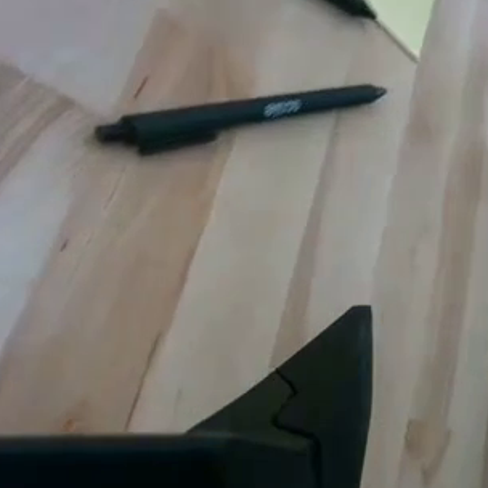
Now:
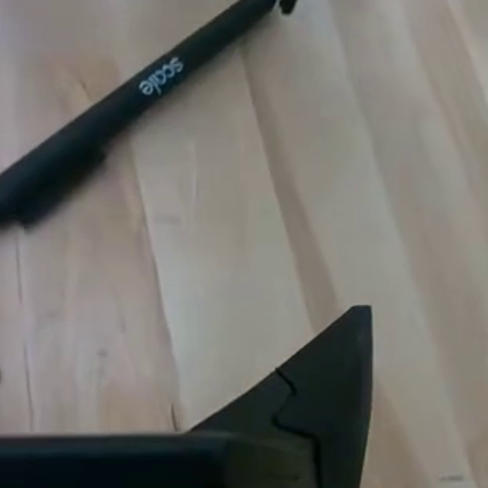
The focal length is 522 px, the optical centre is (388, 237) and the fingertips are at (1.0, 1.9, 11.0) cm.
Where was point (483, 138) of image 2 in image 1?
[456, 272]
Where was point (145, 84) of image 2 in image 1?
[269, 107]
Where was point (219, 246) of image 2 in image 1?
[249, 241]
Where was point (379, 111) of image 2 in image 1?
[400, 212]
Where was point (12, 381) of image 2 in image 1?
[71, 252]
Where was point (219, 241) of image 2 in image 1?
[251, 238]
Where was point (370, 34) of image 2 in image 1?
[422, 159]
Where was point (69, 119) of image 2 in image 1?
[207, 101]
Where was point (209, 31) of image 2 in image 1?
[327, 95]
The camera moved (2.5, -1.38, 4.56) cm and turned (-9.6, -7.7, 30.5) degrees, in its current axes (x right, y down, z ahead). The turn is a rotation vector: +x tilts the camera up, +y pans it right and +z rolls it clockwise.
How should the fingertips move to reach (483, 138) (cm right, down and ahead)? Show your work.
Same point in image 1: (456, 272)
Lens distortion: small
Corrected for the turn = (456, 272) rotated by (9.6, 7.7, -30.5) degrees = (512, 128)
Shift in x = 512 - 483 = 29 px
Pixels from centre = 512 - 388 = 124 px
Depth = (focal length · move right - pixels from centre · move ahead) / shift = (522 · 2.5 - 124 · 4.56) / 29 = (1305 - 565.44) / 29 = 739.56 / 29 = 25.5 cm
Right of the camera = (x - centre x) · depth / focal length = (483 - 388) · 25.5 / 522 = 4.6 cm
Down from the camera = (y - centre y) · depth / focal length = (138 - 237) · 25.5 / 522 = -4.8 cm
Offset = (right, down, depth) - fingertips = (4.6, -4.8, 25.5) - (1.0, 1.9, 11.0) = (3.6, -6.7, 14.5) cm
Between the fingers? no
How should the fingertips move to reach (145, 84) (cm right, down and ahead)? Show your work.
Same point in image 1: (269, 107)
Lens distortion: small
Corrected for the turn = (269, 107) rotated by (9.6, 7.7, -30.5) degrees = (261, 82)
Shift in x = 261 - 145 = 116 px
Pixels from centre = 261 - 388 = -127 px
Depth = (focal length · move right - pixels from centre · move ahead) / shift = (522 · 2.5 - (-127) · 4.56) / 116 = (1305 - (-579.12)) / 116 = 1884.12 / 116 = 16.2 cm
Right of the camera = (x - centre x) · depth / focal length = (145 - 388) · 16.2 / 522 = -7.5 cm
Down from the camera = (y - centre y) · depth / focal length = (84 - 237) · 16.2 / 522 = -4.7 cm
Offset = (right, down, depth) - fingertips = (-7.5, -4.7, 16.2) - (1.0, 1.9, 11.0) = (-8.5, -6.6, 5.2) cm
Between the fingers? no
